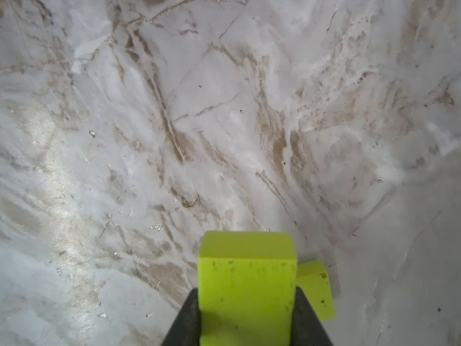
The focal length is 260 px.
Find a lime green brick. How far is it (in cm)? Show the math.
Location: (248, 263)
Opposite edges: (199, 309), (292, 309)
Span in the image = 292 − 199 = 93 px
Actual span ≈ 2.8 cm
Depth = focal length × actual span ÷ span in the image = 260 × 2.8 ÷ 93 = 7.8 cm
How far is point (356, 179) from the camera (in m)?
0.170
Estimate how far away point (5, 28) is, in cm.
14.6
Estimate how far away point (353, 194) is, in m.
0.171
